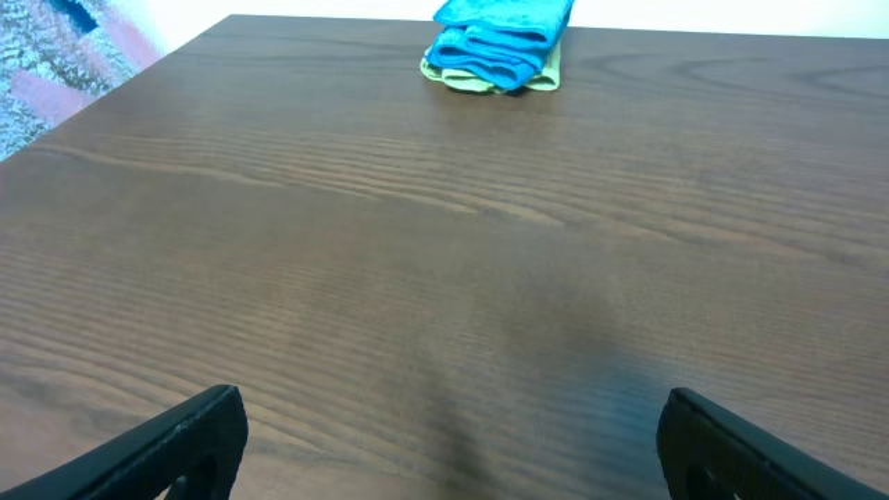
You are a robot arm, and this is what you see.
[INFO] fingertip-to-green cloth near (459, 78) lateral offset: 1.0cm to the right
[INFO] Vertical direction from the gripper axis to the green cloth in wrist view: Up
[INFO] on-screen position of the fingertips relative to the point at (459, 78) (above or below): Below
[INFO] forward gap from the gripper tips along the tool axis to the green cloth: 39.5cm
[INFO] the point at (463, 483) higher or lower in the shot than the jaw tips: Lower
